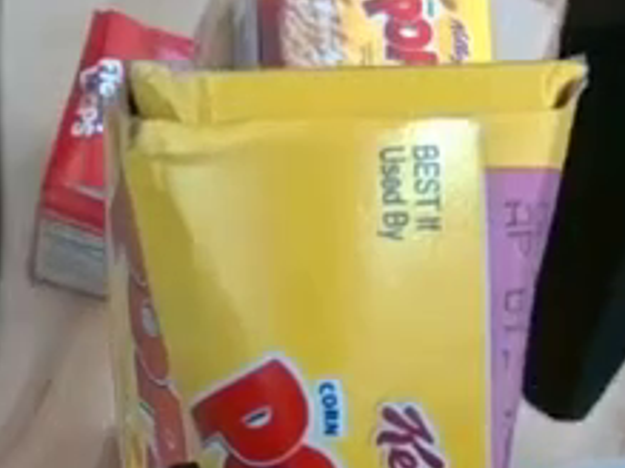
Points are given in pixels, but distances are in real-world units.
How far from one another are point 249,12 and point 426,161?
14.94 inches

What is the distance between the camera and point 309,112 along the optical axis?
8.2cm

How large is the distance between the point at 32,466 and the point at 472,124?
0.350 metres

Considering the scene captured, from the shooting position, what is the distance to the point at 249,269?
7.8cm

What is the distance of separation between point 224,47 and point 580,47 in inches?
13.60

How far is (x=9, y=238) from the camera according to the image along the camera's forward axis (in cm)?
40.8

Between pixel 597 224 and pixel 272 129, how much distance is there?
0.204ft

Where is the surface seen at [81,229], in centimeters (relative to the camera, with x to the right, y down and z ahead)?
(-7.9, -0.1, 31.3)

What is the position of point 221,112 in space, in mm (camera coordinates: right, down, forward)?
(-8, -10, 82)

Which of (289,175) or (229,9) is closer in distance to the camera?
(289,175)

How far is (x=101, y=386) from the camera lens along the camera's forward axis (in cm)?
40.3

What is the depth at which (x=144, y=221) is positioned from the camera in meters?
0.081

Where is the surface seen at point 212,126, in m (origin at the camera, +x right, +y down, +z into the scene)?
(-0.009, -0.009, 0.081)

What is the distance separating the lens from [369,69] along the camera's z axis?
83 millimetres

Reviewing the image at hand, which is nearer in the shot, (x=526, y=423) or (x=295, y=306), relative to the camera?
(x=295, y=306)

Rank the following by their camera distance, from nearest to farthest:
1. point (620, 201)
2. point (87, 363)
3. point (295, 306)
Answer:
1. point (295, 306)
2. point (620, 201)
3. point (87, 363)

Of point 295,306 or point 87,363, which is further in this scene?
point 87,363

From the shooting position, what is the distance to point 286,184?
79mm

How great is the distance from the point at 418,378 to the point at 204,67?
15.77 inches

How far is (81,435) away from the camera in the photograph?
0.395 m

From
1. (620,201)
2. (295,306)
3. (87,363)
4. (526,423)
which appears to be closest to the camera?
(295,306)

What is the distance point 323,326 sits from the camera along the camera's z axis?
0.256 feet

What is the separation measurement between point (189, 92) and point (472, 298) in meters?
0.030
